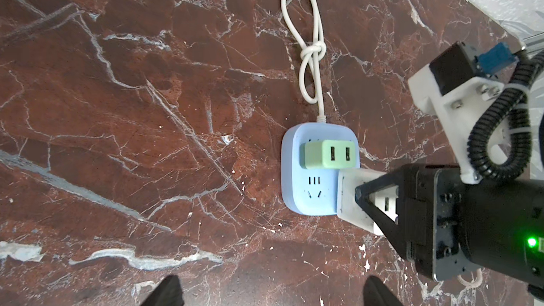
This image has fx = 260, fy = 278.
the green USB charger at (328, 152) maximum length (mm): 52
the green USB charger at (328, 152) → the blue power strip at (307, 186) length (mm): 48
